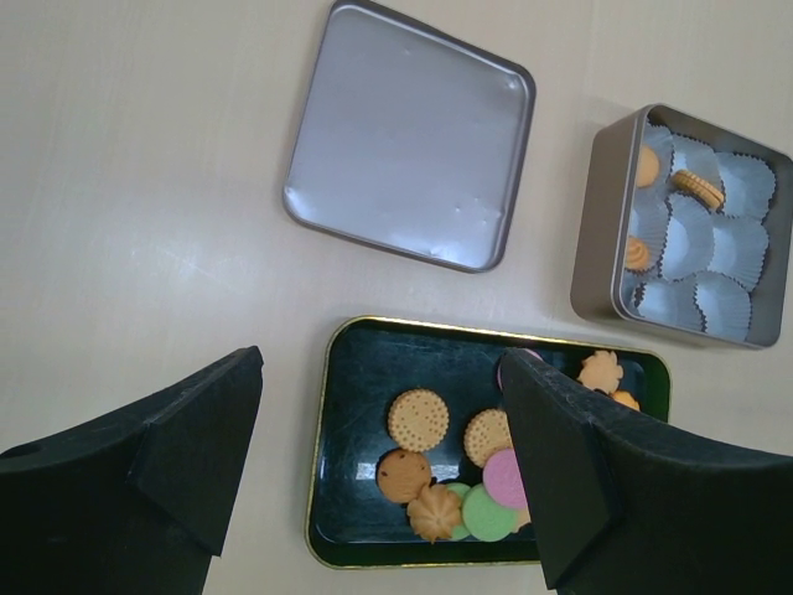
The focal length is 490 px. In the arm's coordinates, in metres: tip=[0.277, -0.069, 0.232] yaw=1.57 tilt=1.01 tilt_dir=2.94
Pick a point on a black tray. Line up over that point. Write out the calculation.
Black tray: at (381, 358)
Going straight down, the gripper lands at: (304, 351)
Offset right in the image ~ 0.059 m
Offset up in the image ~ -0.006 m
Image right, in the arm's axes = (cos(yaw), sin(yaw)) = (cos(1.57), sin(1.57)) = (0.001, 1.000)
Image up, in the arm's axes = (-sin(yaw), cos(yaw)) = (-1.000, 0.001)
Move = offset right * image right + offset up * image up = 0.059 * (0.001, 1.000) + (-0.006) * (-1.000, 0.001) = (0.006, 0.059) m
Target = tip + move = (0.277, -0.069) + (0.006, 0.059) = (0.283, -0.010) m
Distance to move = sqrt(0.006**2 + 0.059**2) = 0.059 m
Lined up to begin with (within 0.02 m)? 0.059 >= 0.02, so no
